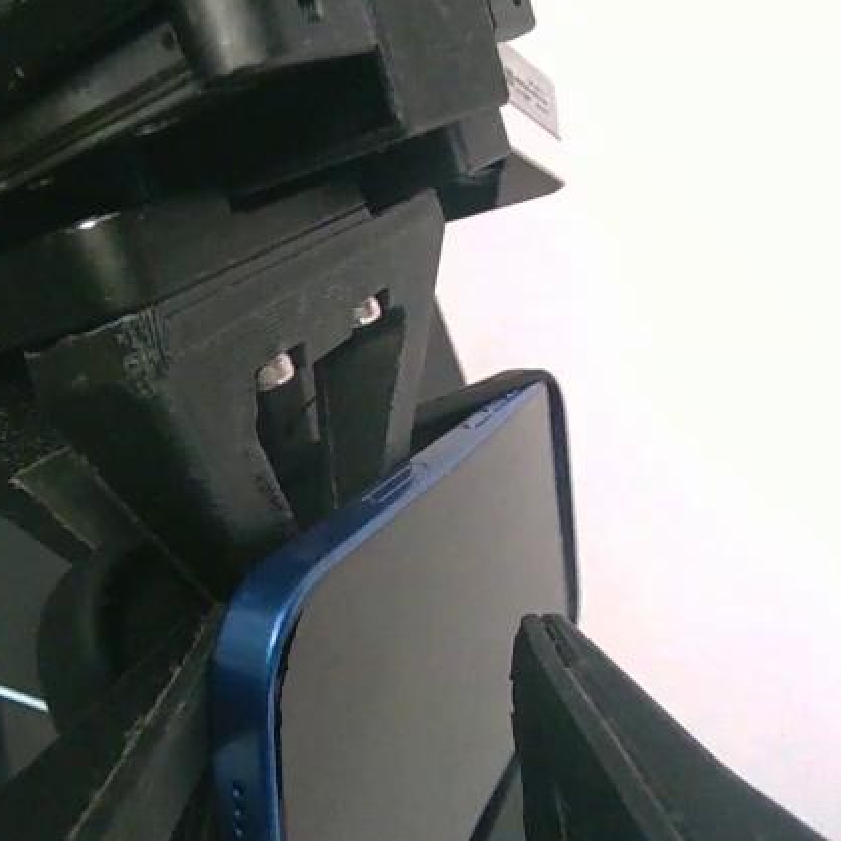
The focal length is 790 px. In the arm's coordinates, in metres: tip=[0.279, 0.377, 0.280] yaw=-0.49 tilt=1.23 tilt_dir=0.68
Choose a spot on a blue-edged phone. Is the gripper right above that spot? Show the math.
Blue-edged phone: at (359, 681)
Spot straight below the gripper: (365, 659)
Gap right in the picture ≈ 0.001 m
Gap up in the picture ≈ -0.003 m
Picture right, in the arm's axes = (cos(yaw), sin(yaw)) = (cos(-0.49), sin(-0.49)) = (0.882, -0.471)
Picture up, in the arm's axes = (-sin(yaw), cos(yaw)) = (0.471, 0.882)
Move = gap right · picture right + gap up · picture up = 0.001 · (0.882, -0.471) + (-0.003) · (0.471, 0.882) = (-0.001, -0.003) m
New position = tip + move = (0.279, 0.377) + (-0.001, -0.003) = (0.278, 0.374) m
Distance to move = √((-0.001)² + (-0.003)²) = 0.003 m
Lined up (within 0.02 m)? 0.003 < 0.02, so yes
